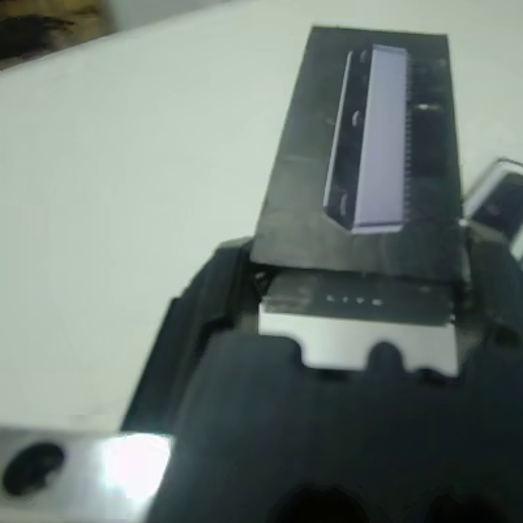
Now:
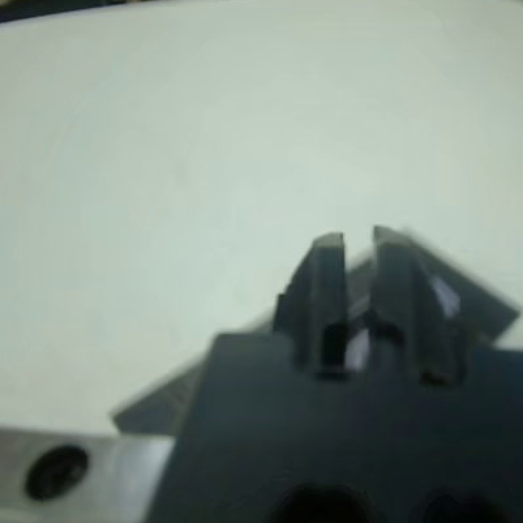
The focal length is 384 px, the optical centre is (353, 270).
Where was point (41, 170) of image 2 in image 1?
[217, 155]
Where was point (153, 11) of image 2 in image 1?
[180, 25]
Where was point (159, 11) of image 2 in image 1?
[186, 24]
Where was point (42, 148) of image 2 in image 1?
[202, 141]
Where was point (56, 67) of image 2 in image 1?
[149, 82]
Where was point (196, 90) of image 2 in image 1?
[275, 85]
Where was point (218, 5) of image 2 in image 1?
[231, 12]
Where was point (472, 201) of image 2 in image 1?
[514, 129]
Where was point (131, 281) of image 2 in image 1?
hidden
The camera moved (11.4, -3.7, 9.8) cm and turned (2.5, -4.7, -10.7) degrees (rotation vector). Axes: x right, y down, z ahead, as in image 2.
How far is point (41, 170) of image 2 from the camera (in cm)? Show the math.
Same point in image 1: (217, 155)
Lens distortion: small
With the camera's turn undone = (217, 155) rotated by (-2.5, 4.7, 10.7) degrees = (274, 156)
Parallax in x = 274 - 41 = 233 px
Pixels from centre = 274 - 353 = -79 px
Depth = (focal length * move right - pixels from centre * move ahead) / parallax = (384 * 11.4 - (-79) * 9.8) / 233 = (4377.6 - (-774.2)) / 233 = 5151.8 / 233 = 22.1 cm
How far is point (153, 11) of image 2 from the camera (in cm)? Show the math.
Same point in image 1: (180, 25)
Lens distortion: small
With the camera's turn undone = (180, 25) rotated by (-2.5, 4.7, 10.7) degrees = (264, 31)
Parallax in x = 264 - 153 = 111 px
Pixels from centre = 264 - 353 = -89 px
Depth = (focal length * move right - pixels from centre * move ahead) / parallax = (384 * 11.4 - (-89) * 9.8) / 111 = (4377.6 - (-872.2)) / 111 = 5249.8 / 111 = 47.3 cm
